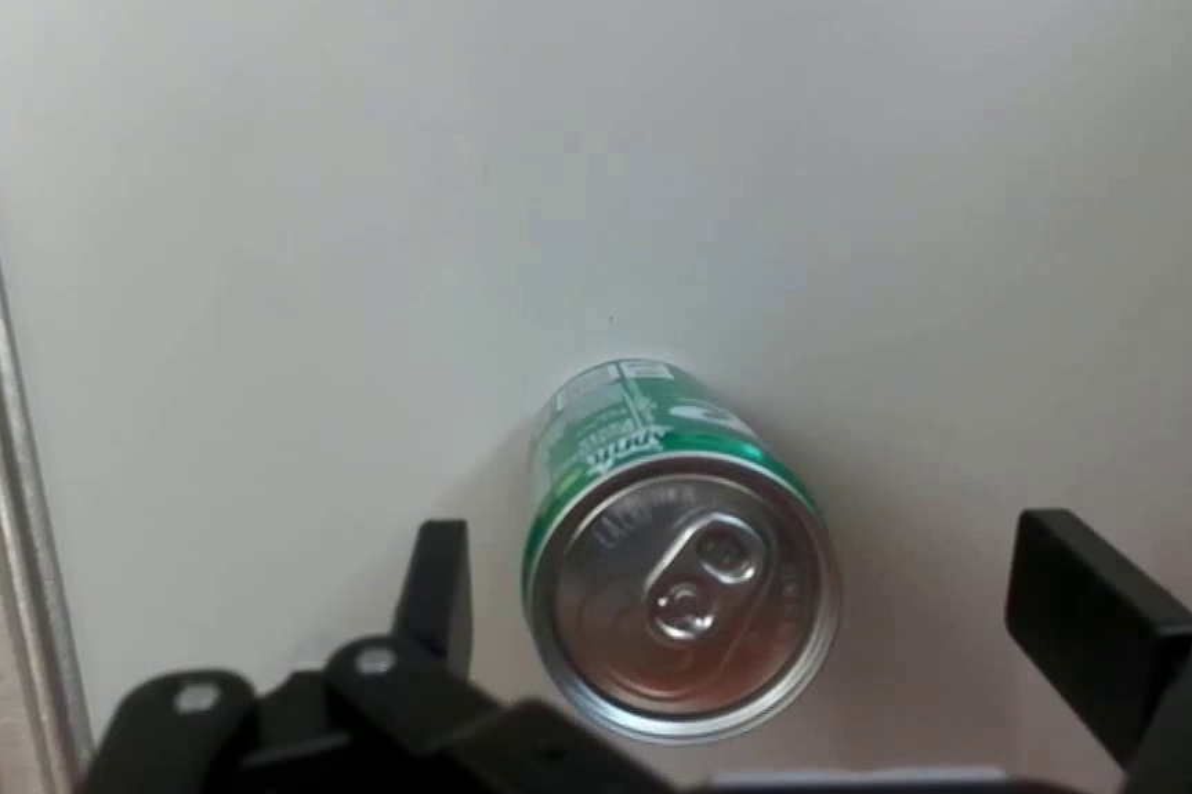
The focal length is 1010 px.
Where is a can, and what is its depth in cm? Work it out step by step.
Pixel: (680, 570)
Endpoints: (524, 550), (829, 550)
Size in the image = 829 − 524 = 305 px
Real size ≈ 5.5 cm
Depth = focal length × real size ÷ size in the image = 1010 × 5.5 ÷ 305 = 18.2 cm
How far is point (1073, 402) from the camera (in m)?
0.267
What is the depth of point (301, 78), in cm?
24.4
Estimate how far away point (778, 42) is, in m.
0.244
